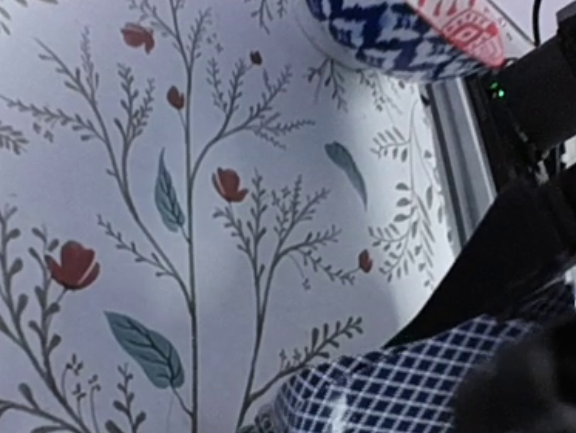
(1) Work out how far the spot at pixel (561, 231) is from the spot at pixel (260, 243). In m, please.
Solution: 0.084 metres
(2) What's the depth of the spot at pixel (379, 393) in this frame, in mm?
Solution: 123 millimetres
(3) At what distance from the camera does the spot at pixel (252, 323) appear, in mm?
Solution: 140 millimetres
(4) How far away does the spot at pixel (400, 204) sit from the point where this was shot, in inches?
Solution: 8.3 inches
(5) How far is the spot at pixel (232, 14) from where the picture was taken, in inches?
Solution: 7.6 inches
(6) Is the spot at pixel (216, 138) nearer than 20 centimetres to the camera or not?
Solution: yep
